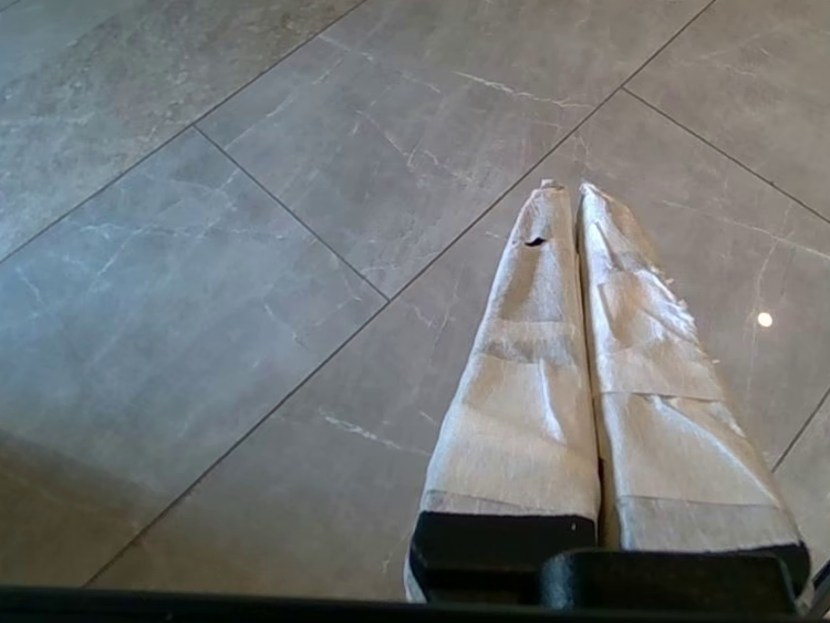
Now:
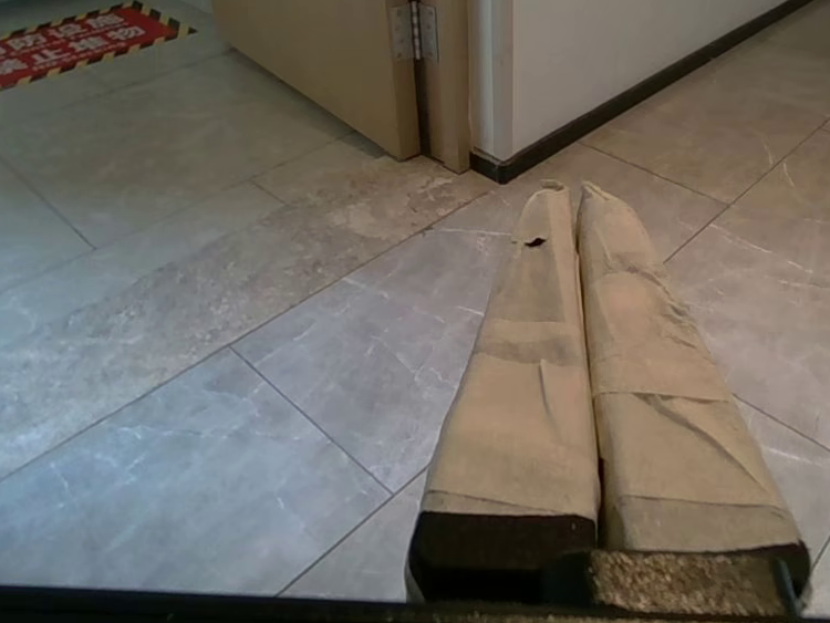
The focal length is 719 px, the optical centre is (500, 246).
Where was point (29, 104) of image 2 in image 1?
out of view
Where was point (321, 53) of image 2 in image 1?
out of view
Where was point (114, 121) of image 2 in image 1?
out of view
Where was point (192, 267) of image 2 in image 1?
[139, 22]
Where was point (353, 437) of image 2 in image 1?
[342, 235]
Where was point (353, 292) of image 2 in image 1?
[332, 54]
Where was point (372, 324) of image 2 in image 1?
[356, 96]
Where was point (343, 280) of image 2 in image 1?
[319, 38]
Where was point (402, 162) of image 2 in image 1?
out of view
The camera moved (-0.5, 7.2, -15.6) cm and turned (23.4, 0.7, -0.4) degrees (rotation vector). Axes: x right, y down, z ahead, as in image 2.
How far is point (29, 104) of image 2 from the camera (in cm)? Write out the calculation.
Same point in image 1: out of view, so can't triangulate
Depth by eye ≈ 172.5 cm
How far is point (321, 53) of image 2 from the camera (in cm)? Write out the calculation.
Same point in image 1: out of view, so can't triangulate
Depth by eye ≈ 155.9 cm
